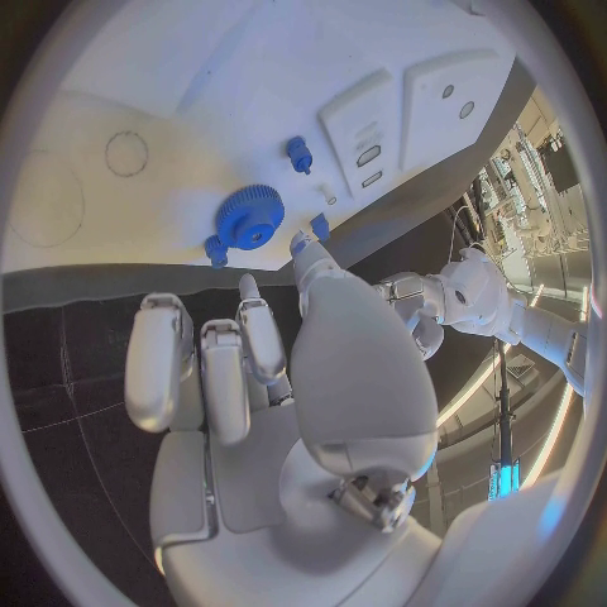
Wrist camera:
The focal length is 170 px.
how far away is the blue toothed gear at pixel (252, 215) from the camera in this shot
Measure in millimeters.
122 mm
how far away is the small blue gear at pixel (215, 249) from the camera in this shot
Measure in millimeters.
141 mm
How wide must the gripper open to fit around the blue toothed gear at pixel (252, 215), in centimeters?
5.7 cm
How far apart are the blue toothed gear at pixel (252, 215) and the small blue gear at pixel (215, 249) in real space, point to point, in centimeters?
4.7 cm
